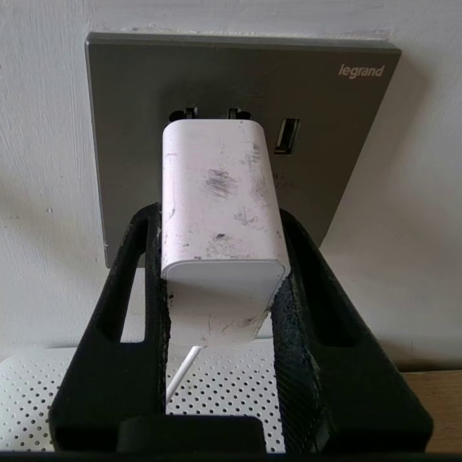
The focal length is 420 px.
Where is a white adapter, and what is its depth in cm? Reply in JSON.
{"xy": [224, 258], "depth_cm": 9.5}
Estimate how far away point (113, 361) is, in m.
0.08
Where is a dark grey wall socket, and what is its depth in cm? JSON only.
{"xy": [303, 84], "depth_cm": 12.0}
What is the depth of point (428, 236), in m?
0.18
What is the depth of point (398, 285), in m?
0.20
